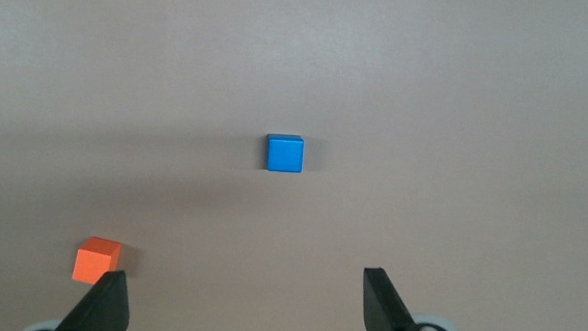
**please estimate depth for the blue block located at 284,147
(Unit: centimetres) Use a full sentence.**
The range from the camera to the blue block located at 284,147 is 57.9cm.

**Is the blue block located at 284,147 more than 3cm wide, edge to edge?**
Yes

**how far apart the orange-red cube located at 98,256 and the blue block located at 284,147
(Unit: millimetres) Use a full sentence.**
A string stretched from the orange-red cube located at 98,256 to the blue block located at 284,147 would measure 319mm.

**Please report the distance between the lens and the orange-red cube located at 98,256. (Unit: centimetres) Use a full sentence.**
Seen from the camera, the orange-red cube located at 98,256 lies at a depth of 58.8cm.

